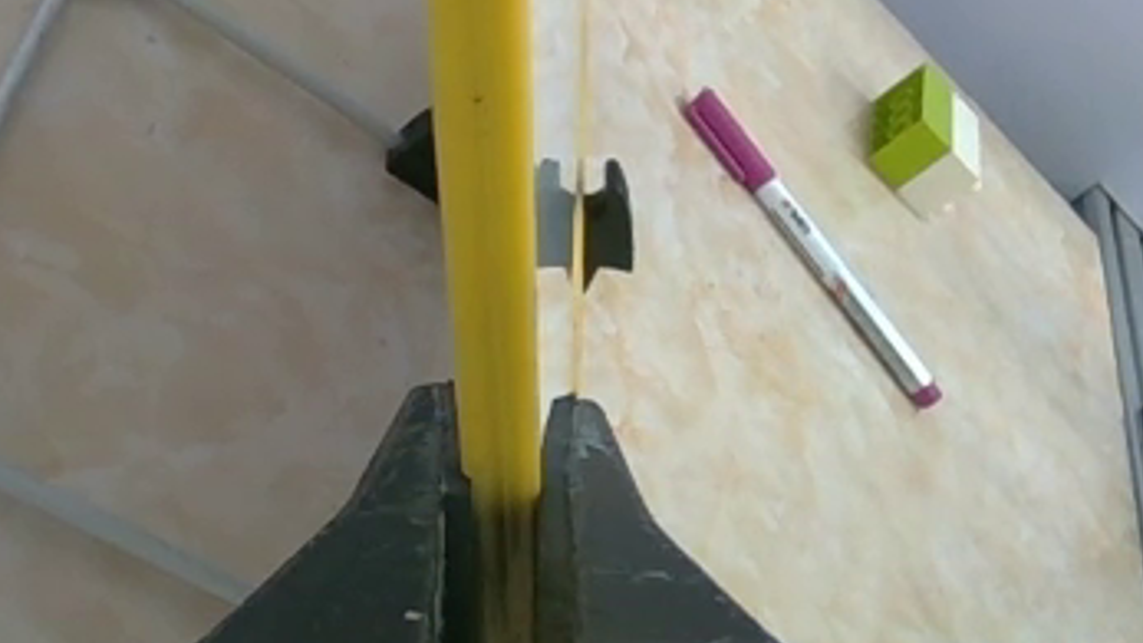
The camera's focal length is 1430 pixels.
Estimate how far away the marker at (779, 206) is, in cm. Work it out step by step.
True size ≈ 14.1 cm
Endpoints: (696, 99), (934, 403)
Size in the image = √((934 − 696)² + (403 − 99)²) = 386 px
Distance = focal length × true size ÷ size in the image = 1430 × 14.1 ÷ 386 = 52.2 cm
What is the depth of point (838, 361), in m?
0.500
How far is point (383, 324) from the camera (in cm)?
33.9
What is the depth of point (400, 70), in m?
0.407
